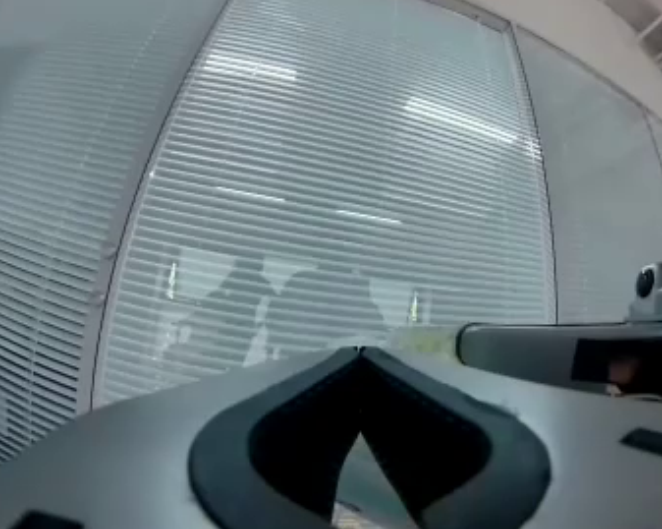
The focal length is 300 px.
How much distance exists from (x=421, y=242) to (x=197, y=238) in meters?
0.481

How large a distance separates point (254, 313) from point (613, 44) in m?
2.474

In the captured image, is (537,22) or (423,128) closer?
(423,128)

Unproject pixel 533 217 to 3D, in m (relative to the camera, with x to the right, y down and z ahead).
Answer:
(0.576, -0.116, 0.724)

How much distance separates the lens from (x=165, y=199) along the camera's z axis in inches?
22.38

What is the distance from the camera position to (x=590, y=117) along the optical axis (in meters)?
0.846

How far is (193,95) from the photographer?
1.958ft

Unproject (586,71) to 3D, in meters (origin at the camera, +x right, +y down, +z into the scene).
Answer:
(1.211, -0.861, 0.901)

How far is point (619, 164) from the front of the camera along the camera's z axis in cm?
84.3

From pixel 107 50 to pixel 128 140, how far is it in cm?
31.7

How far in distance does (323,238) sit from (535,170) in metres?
0.691

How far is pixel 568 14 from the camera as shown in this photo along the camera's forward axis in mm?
973

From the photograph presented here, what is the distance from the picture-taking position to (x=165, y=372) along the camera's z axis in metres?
0.538

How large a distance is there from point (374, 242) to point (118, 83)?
2.388 feet

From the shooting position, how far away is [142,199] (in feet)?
1.828

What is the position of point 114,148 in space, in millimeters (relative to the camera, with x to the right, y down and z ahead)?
(-480, -230, 543)

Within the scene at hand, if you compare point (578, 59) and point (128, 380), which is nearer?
point (128, 380)

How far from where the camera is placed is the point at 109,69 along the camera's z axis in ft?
1.815

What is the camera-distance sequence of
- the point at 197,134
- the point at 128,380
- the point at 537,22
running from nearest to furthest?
the point at 128,380 < the point at 197,134 < the point at 537,22

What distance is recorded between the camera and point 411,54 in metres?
0.735

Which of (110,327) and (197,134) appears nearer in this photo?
(110,327)

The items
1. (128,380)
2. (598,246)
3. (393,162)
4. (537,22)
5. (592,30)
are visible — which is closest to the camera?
(128,380)

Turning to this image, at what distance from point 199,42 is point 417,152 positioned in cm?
64.8
